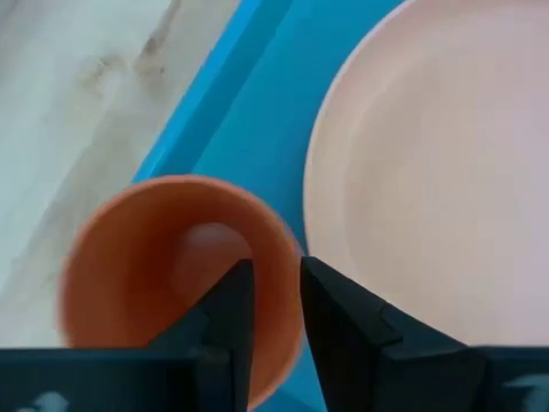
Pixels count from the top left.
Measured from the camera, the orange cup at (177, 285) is 0.159 metres away.
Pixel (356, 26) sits 0.226 metres from the camera.
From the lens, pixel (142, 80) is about 0.214 metres away.
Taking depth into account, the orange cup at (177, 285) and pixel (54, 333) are 0.105 metres apart.
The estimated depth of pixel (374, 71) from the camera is 0.202 metres.
